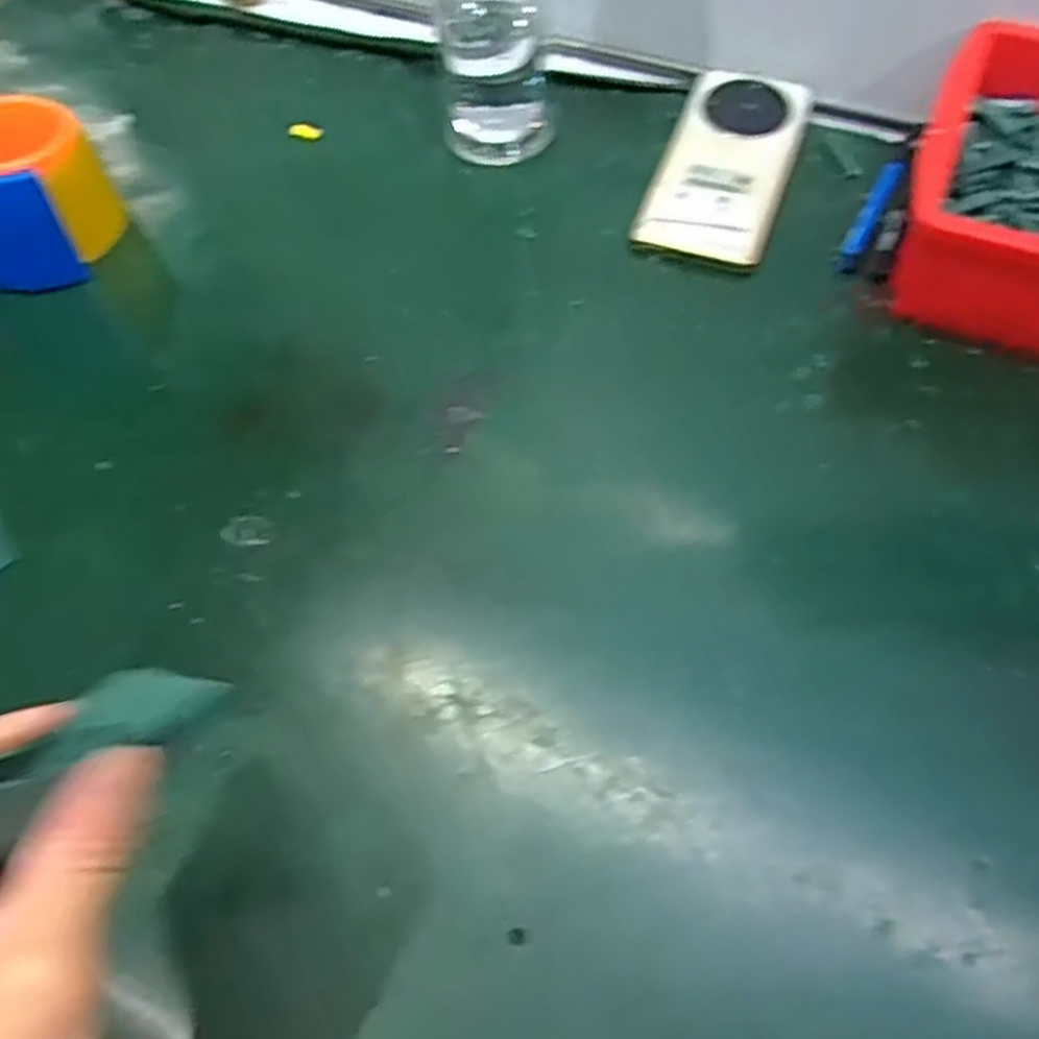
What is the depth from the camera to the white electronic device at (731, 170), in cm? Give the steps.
Edge pixels: (753, 75), (690, 257)
Physical size across the line of sight ≈ 11.8 cm
Size in the image = √((753 − 690)² + (257 − 75)²) = 193 px
Focal length ≈ 830 px
Depth = focal length × physical size ÷ size in the image = 830 × 11.8 ÷ 193 = 50.7 cm
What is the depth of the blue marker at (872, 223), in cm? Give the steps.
Edge pixels: (901, 160), (840, 271)
Physical size across the line of sight ≈ 7.5 cm
Size in the image = √((901 − 840)² + (271 − 160)²) = 127 px
Depth = focal length × physical size ÷ size in the image = 830 × 7.5 ÷ 127 = 49.0 cm
